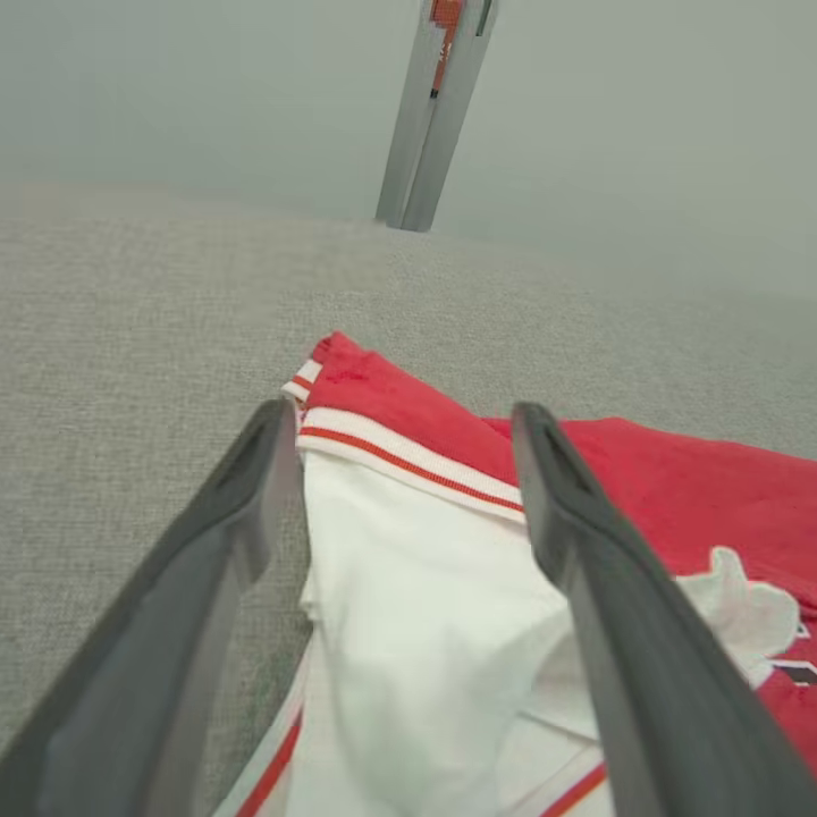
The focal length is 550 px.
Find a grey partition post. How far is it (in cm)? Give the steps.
Position in the image: (434, 100)
Opposite edges: (401, 100), (465, 119)
Size in pixels = √((465 − 401)² + (119 − 100)²) = 67 px
True size ≈ 7.7 cm
Distance = focal length × true size ÷ size in pixels = 550 × 7.7 ÷ 67 = 63.2 cm
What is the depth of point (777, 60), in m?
0.653
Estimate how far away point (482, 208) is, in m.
0.724
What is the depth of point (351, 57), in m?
0.584
